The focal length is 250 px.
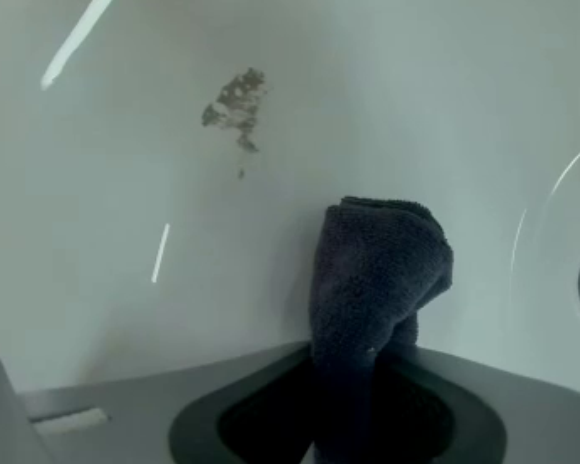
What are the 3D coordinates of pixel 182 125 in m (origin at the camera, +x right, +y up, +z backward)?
(-0.054, 0.050, -0.117)

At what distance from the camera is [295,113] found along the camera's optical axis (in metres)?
0.12

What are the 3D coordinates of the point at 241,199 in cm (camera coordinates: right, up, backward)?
(-2.4, 1.6, -12.6)

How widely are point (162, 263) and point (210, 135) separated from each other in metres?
0.07

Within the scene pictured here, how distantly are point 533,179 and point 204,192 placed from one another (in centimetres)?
21.5

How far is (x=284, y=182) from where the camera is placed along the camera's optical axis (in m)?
0.13

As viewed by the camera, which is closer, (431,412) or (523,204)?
(431,412)

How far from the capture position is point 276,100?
119mm

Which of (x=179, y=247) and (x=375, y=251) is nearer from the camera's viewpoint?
(x=375, y=251)

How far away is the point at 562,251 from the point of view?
12.9 cm

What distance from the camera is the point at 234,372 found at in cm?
7.9

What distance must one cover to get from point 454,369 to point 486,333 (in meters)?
0.13

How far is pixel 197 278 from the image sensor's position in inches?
5.03

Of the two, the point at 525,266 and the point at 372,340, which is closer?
the point at 372,340

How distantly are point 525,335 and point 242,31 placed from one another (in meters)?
0.28

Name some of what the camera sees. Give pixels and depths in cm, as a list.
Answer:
- dark cloth (379, 281): 8.2 cm

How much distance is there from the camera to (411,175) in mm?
134

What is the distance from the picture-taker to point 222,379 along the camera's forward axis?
74mm
